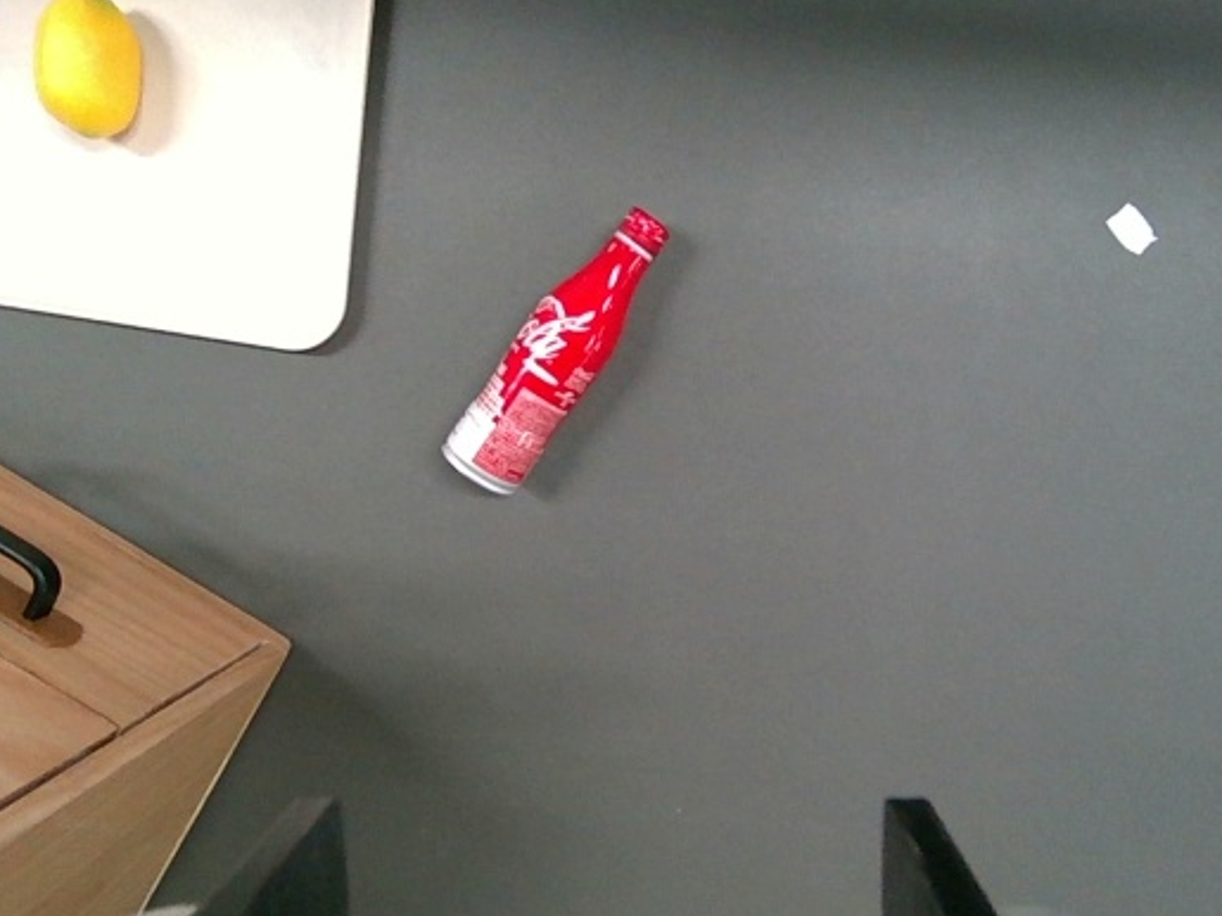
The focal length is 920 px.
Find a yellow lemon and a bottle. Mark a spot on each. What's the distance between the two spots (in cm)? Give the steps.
Yellow lemon: at (88, 55), depth ≈ 51.6 cm
Bottle: at (563, 347), depth ≈ 52.6 cm
Offset across the image ≈ 31.7 cm
Depth offset = 52.6 - 51.6 = 1.0 cm
Total distance = √(offset across the image² + depth offset²) = √(31.7² + 1.0²) = 31.7 cm
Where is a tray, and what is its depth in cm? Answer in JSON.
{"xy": [205, 226], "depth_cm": 57.4}
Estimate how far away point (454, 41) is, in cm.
55.1
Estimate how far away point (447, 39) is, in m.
0.551
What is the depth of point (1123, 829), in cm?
61.2
